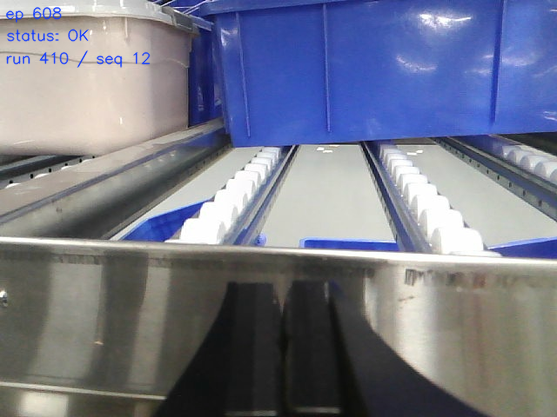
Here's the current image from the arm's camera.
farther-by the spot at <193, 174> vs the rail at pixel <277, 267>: 0.31 meters.
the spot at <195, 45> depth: 0.64 meters.
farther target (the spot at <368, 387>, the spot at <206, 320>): The spot at <206, 320>.
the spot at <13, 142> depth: 0.46 meters.
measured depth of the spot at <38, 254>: 0.18 meters.
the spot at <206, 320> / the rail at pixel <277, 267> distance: 0.04 meters.
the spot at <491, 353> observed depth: 0.16 meters.
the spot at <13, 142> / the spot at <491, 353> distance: 0.47 meters.
